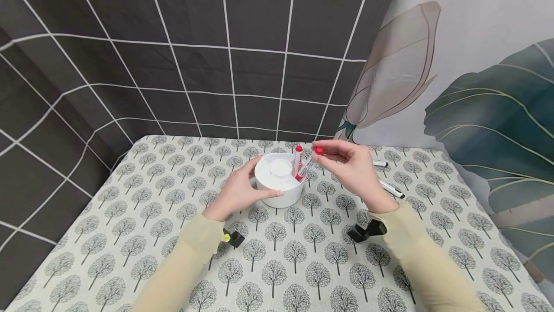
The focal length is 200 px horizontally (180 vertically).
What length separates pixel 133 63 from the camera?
0.474m

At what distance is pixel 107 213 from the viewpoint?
0.488 m

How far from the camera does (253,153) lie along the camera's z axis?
63.7 centimetres

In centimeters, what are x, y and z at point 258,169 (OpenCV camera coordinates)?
(-3.5, 3.4, 45.8)

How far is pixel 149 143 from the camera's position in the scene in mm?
648

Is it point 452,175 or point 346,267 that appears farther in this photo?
point 452,175

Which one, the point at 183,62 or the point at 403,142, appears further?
the point at 403,142

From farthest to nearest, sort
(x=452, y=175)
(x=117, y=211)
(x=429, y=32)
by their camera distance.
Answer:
(x=452, y=175) > (x=117, y=211) > (x=429, y=32)

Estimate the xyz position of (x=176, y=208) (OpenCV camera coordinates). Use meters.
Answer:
(-0.241, 0.146, 0.504)

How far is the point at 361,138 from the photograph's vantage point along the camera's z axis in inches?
25.19

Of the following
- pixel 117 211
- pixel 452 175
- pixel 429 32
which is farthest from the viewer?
pixel 452 175

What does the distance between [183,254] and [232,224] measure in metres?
0.146

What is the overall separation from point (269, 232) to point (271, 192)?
4.76 inches

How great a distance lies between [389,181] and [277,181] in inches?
13.44

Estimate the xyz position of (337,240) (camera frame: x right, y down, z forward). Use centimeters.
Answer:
(14.2, 21.2, 45.9)

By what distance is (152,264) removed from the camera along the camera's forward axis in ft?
1.367

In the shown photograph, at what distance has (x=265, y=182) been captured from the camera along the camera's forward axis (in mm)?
440

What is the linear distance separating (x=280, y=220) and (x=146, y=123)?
1.703ft

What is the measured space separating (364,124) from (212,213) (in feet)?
1.598

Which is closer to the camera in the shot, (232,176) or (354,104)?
(232,176)

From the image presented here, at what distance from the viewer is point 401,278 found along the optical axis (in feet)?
1.326

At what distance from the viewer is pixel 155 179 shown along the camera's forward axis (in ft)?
1.826

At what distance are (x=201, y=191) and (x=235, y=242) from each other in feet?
0.662
